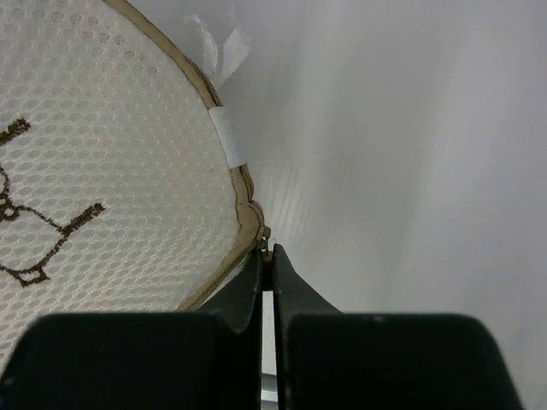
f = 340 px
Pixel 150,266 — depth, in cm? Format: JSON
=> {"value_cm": 12.3}
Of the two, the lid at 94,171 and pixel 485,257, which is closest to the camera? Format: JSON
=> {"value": "lid at 94,171"}
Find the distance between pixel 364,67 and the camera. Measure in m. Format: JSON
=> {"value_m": 0.226}
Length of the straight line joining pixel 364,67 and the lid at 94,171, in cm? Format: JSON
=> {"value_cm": 18.6}
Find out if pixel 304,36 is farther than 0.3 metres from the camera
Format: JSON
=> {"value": false}
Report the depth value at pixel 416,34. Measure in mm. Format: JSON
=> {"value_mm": 226}
